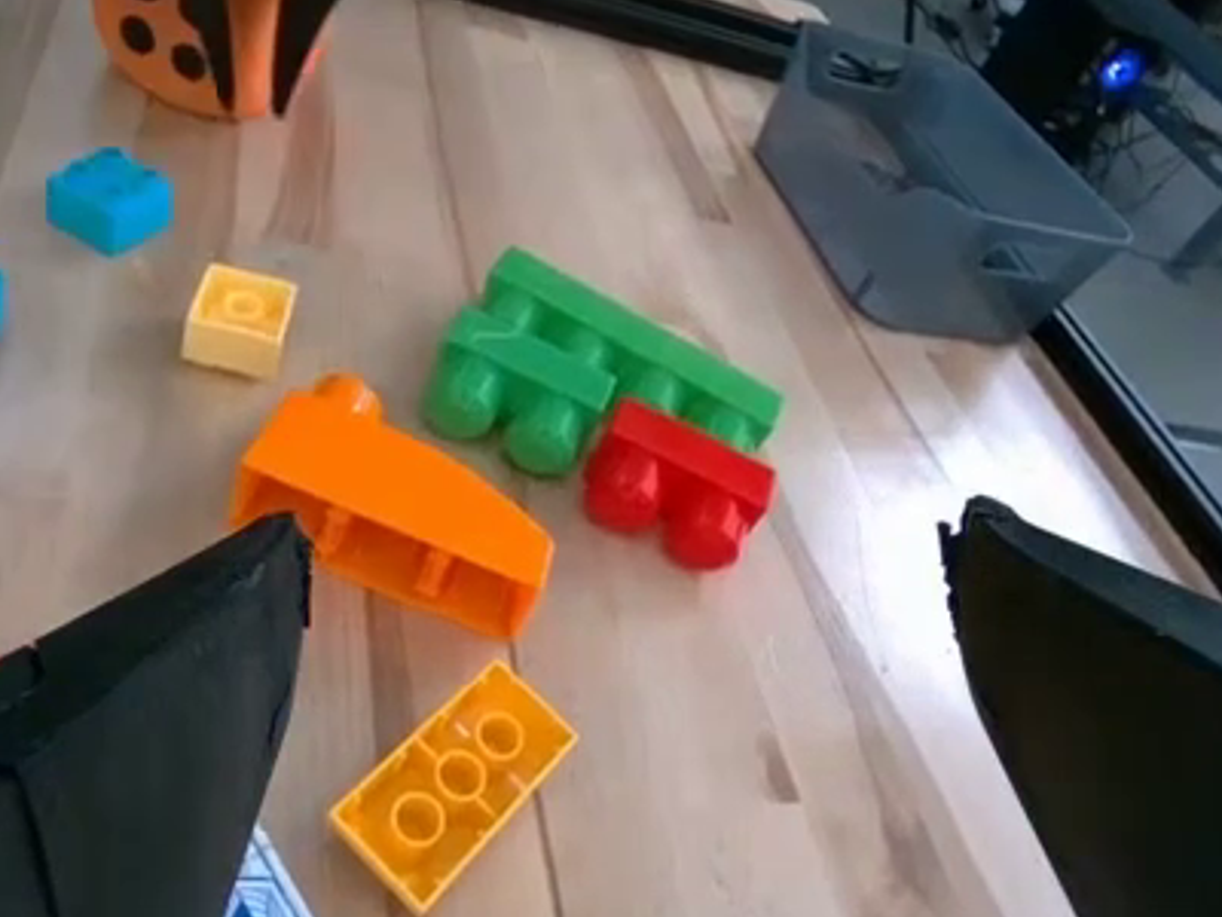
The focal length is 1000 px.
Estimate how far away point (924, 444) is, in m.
0.465
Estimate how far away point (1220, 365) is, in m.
2.833
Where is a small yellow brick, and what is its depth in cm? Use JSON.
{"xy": [242, 301], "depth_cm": 34.6}
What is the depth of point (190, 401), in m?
0.334
